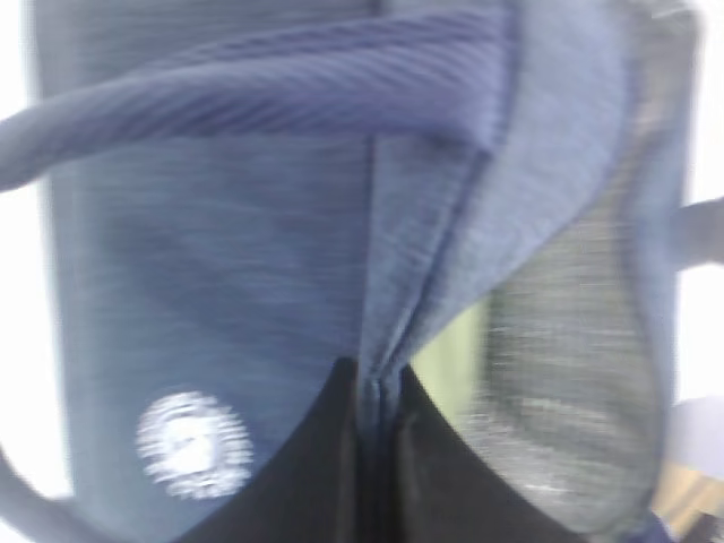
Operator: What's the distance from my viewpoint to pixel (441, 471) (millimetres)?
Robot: approx. 77 millimetres
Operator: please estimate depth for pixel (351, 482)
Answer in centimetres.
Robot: approx. 7.6 centimetres
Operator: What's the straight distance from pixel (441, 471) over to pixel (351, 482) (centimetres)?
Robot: approx. 1.2 centimetres
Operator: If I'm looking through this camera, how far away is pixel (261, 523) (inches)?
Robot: approx. 2.5 inches
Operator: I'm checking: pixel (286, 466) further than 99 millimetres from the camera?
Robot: no
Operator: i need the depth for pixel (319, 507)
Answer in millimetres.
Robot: approx. 68 millimetres
